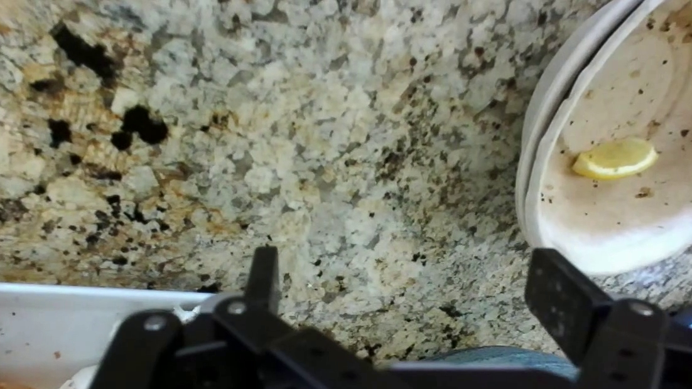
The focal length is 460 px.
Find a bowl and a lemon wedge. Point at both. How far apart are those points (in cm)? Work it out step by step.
Bowl: pixel (619, 223), depth ≈ 32.9 cm
Lemon wedge: pixel (619, 159), depth ≈ 31.6 cm
Gap in the image plane ≈ 4.5 cm
Depth gap = 32.9 - 31.6 = 1.3 cm
Total distance = √(gap in the image plane² + depth gap²) = √(4.5² + 1.3²) = 4.7 cm
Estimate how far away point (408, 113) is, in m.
0.28
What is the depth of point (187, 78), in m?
0.23
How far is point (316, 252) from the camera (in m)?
0.32
